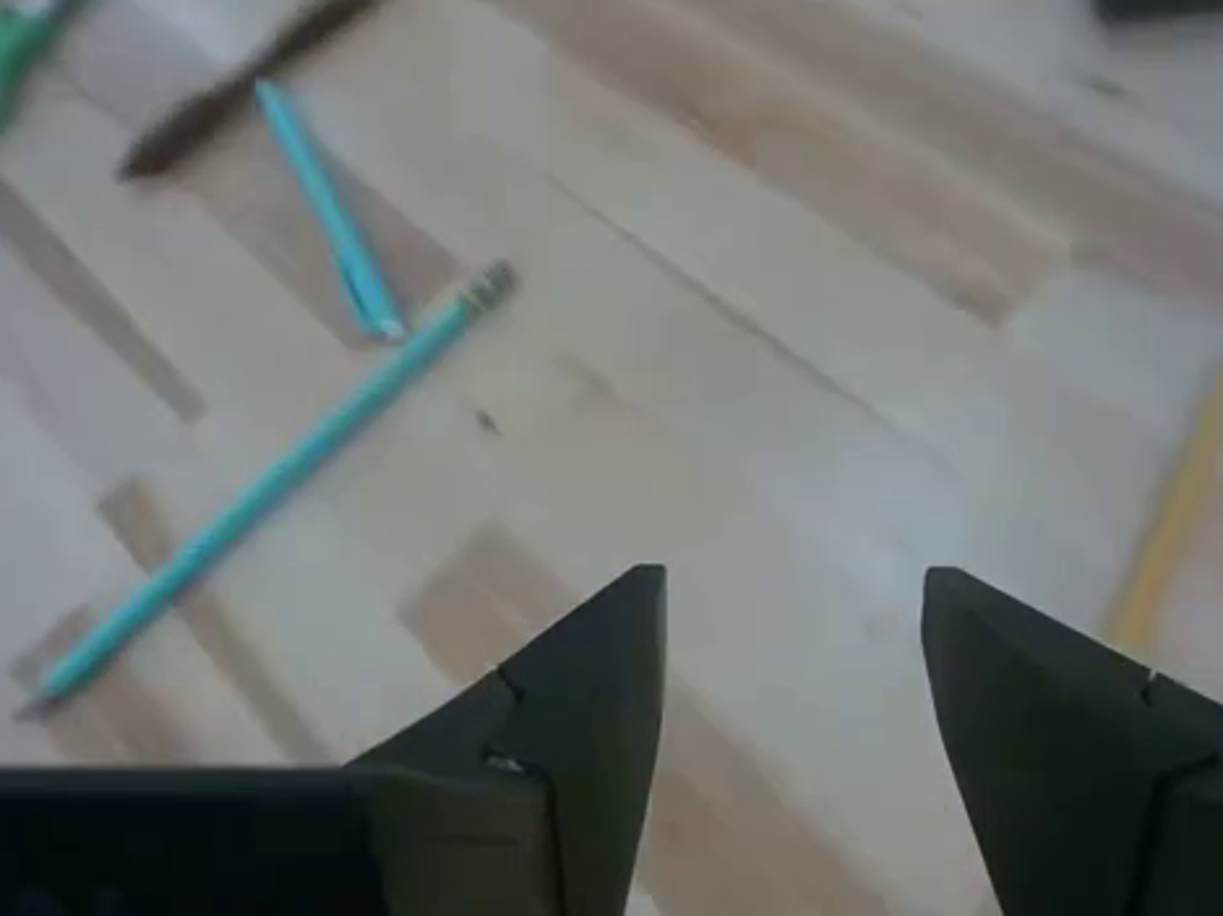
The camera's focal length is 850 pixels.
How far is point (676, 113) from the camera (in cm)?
30.2
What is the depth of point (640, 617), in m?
0.09
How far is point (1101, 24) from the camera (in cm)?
29.8
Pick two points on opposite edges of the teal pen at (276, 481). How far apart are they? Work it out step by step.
True size ≈ 18.9 cm
Edge pixels: (25, 713), (509, 268)
Size in pixels = √((509 - 25)² + (713 - 268)²) = 657 px
